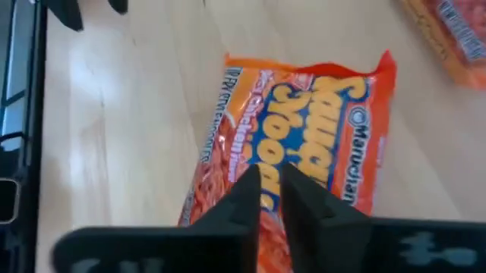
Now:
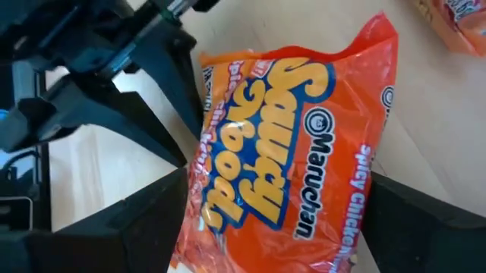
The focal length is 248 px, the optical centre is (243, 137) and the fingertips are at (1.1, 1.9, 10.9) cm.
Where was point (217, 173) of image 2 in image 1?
[259, 159]
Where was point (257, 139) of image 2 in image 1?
[305, 128]
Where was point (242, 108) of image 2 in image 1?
[286, 103]
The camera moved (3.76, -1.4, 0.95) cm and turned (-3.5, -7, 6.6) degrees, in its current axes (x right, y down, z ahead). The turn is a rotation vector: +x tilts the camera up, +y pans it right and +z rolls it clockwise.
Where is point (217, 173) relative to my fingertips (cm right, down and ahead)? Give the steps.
In image 1: (259, 159)
Lens distortion: small
With the camera's turn undone = (259, 159) rotated by (3.5, 7, -6.6) degrees = (291, 140)
Shift in x = 291 − 217 = 74 px
Pixels from centre = 291 − 243 = 48 px
Depth = (focal length × move right − pixels from centre × move ahead) ÷ shift = (248 × 3.76 − 48 × 0.95) ÷ 74 = (932.48 − 45.6) ÷ 74 = 886.88 ÷ 74 = 12.0 cm
Right of the camera = (x − centre x) × depth ÷ focal length = (217 − 243) × 12.0 ÷ 248 = -1.3 cm
Down from the camera = (y − centre y) × depth ÷ focal length = (173 − 137) × 12.0 ÷ 248 = 1.7 cm
From the fingertips = (right, down, depth) − fingertips = (-1.3, 1.7, 12.0) − (1.1, 1.9, 10.9) = (-2.4, -0.2, 1.1) cm
Would the fingertips close on that exact spot? maybe
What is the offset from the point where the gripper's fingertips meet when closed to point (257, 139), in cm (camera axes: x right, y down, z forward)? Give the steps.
In image 1: (305, 128)
Lens distortion: small
With the camera's turn undone = (305, 128) rotated by (3.5, 7, -6.6) degrees = (336, 103)
Shift in x = 336 − 257 = 79 px
Pixels from centre = 336 − 243 = 93 px
Depth = (focal length × move right − pixels from centre × move ahead) ÷ shift = (248 × 3.76 − 93 × 0.95) ÷ 79 = (932.48 − 88.35) ÷ 79 = 844.13 ÷ 79 = 10.7 cm
Right of the camera = (x − centre x) × depth ÷ focal length = (257 − 243) × 10.7 ÷ 248 = 0.6 cm
Down from the camera = (y − centre y) × depth ÷ focal length = (139 − 137) × 10.7 ÷ 248 = 0.1 cm
From the fingertips = (right, down, depth) − fingertips = (0.6, 0.1, 10.7) − (1.1, 1.9, 10.9) = (-0.5, -1.8, -0.2) cm
Would the fingertips close on that exact spot? maybe
